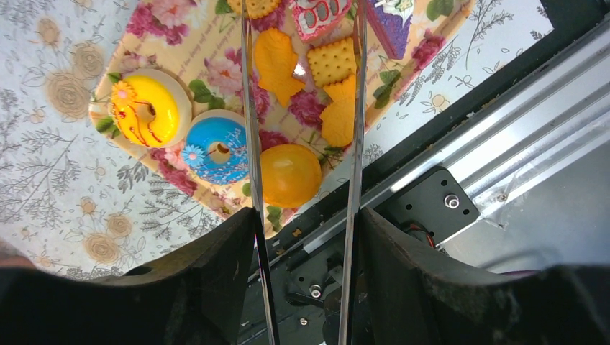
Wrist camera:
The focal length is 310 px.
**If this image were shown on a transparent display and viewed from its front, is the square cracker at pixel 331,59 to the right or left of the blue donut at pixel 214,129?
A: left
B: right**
B

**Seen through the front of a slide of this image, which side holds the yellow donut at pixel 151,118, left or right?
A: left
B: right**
A

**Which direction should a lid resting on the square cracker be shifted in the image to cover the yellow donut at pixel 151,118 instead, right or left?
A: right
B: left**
B

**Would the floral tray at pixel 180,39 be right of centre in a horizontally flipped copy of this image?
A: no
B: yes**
B

